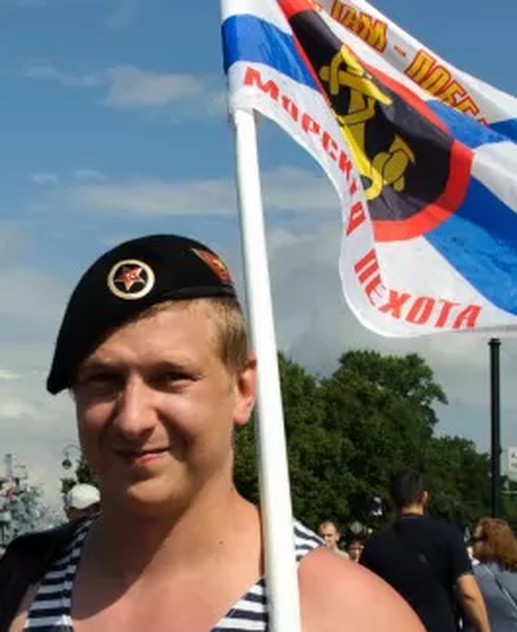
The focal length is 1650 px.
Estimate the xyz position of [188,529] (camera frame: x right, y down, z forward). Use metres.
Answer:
(-0.10, 0.30, 2.30)

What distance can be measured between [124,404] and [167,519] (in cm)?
18

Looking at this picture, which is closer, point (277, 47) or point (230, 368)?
point (230, 368)

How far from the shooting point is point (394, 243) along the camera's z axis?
3291 mm

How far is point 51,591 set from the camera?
93.7 inches

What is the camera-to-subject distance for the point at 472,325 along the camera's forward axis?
3.24m

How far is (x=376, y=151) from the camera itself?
131 inches

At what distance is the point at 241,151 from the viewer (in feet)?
9.07

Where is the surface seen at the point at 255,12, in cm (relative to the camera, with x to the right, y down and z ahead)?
(-1, -58, 317)

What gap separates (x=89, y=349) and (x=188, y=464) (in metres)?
0.22

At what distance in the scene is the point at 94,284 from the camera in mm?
2323

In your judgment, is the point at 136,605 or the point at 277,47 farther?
the point at 277,47

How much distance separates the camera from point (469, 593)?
9326 mm

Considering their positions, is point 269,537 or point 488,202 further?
point 488,202

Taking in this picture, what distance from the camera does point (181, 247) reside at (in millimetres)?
2367

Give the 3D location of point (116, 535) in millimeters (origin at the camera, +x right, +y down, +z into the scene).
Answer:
(-203, 313, 2344)

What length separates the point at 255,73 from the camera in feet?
9.91

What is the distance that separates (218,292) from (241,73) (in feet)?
2.44

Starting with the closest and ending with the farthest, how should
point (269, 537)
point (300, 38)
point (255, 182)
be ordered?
point (269, 537) < point (255, 182) < point (300, 38)

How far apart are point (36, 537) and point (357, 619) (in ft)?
1.86

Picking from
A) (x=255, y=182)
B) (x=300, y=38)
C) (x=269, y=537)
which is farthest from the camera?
(x=300, y=38)

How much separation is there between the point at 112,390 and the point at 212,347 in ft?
0.51

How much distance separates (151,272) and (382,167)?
1.12m
